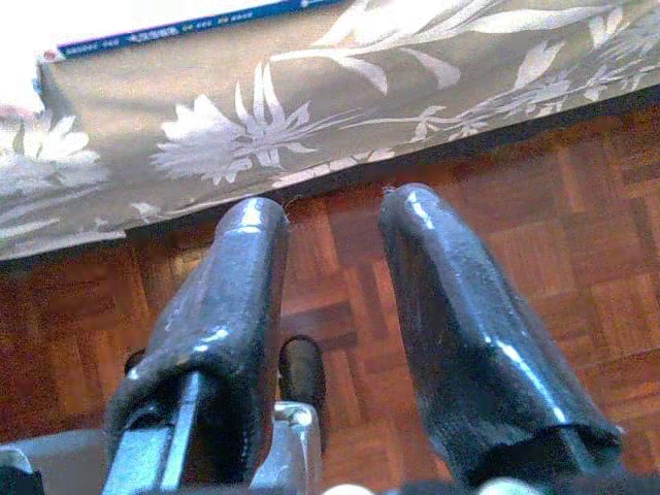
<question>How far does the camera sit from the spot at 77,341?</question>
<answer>Roughly 0.706 meters</answer>
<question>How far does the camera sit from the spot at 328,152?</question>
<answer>Roughly 0.474 meters</answer>
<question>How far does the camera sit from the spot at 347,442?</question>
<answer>Roughly 0.703 meters</answer>
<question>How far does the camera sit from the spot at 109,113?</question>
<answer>Roughly 0.306 meters</answer>
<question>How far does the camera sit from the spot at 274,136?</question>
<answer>Roughly 0.393 meters</answer>
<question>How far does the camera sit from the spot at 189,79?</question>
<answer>Roughly 0.301 meters</answer>
